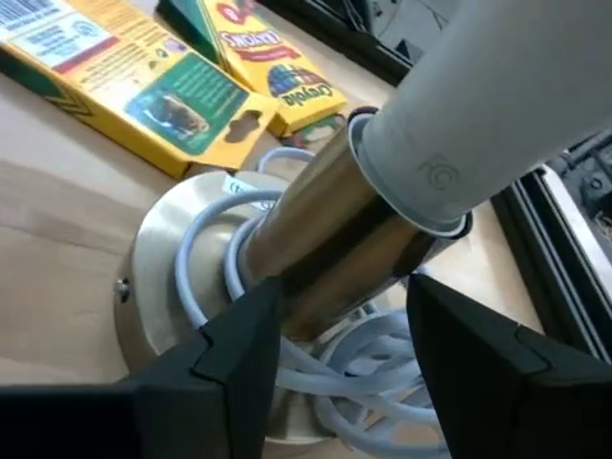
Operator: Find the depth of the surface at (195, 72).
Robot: 190 mm
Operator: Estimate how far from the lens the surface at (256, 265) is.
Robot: 120 mm
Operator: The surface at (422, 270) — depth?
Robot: 218 mm
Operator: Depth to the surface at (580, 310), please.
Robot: 253 mm
